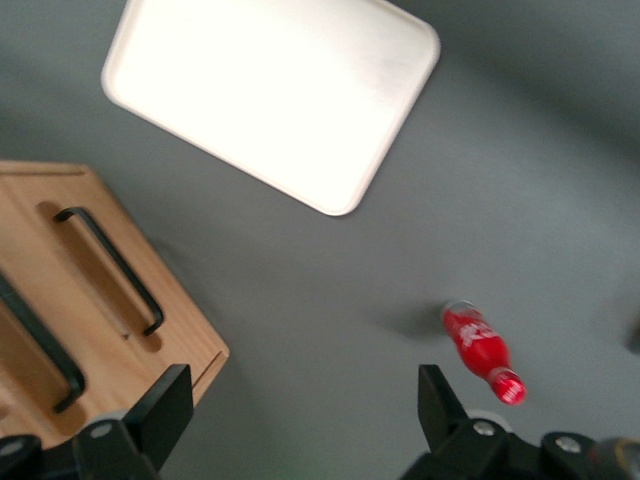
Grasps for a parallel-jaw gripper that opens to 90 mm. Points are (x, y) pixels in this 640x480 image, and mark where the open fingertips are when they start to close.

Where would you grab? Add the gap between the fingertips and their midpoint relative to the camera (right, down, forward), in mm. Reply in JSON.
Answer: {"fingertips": [[472, 392], [523, 354]], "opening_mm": 65, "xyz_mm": [178, 137, 394]}

